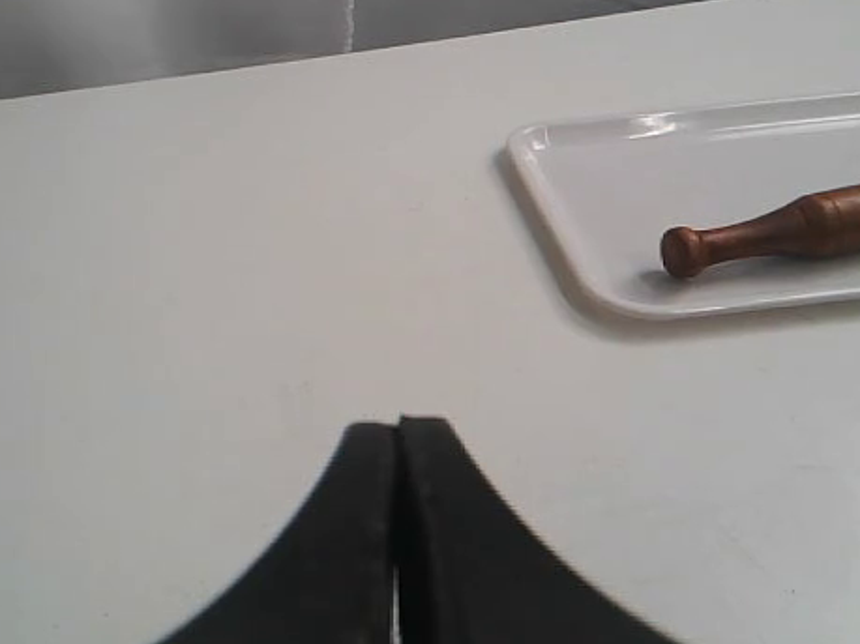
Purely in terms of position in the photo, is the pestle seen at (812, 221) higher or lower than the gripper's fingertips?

higher

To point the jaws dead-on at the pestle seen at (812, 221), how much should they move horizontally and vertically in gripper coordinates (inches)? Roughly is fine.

7 inches right; 2 inches down

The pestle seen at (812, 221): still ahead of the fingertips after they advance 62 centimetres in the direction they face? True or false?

false

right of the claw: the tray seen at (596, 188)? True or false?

true

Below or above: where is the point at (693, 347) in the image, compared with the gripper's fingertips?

above

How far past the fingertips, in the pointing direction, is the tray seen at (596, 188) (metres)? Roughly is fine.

0.36 metres

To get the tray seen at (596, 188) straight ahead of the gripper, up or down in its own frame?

down

